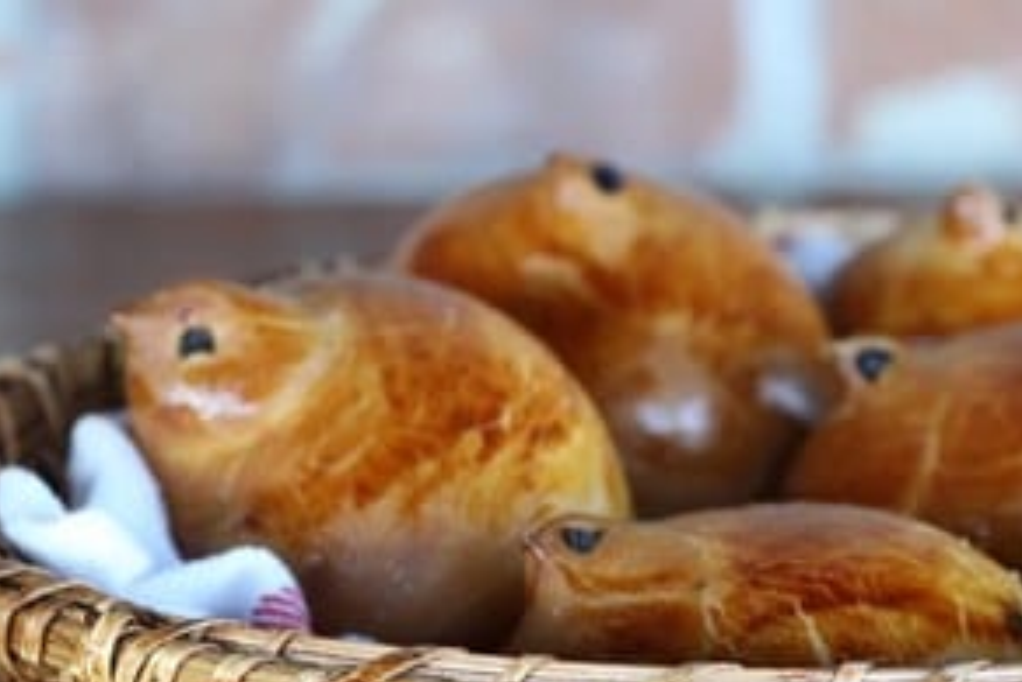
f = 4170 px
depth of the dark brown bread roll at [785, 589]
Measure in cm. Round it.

67 cm

